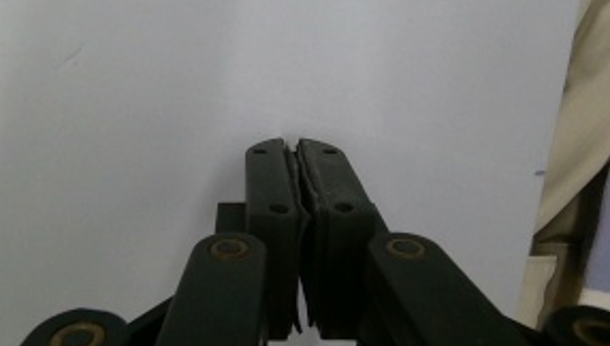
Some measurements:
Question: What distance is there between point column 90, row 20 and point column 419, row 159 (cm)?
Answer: I get 8.5 centimetres.

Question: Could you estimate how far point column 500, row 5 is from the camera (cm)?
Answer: Estimated at 12.0 centimetres.

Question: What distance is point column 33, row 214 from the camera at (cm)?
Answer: Looks like 10.3 centimetres.

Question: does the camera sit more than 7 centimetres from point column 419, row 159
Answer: yes

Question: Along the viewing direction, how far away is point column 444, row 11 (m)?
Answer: I'd estimate 0.118 metres.

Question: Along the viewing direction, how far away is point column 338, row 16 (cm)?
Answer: Looks like 11.3 centimetres.

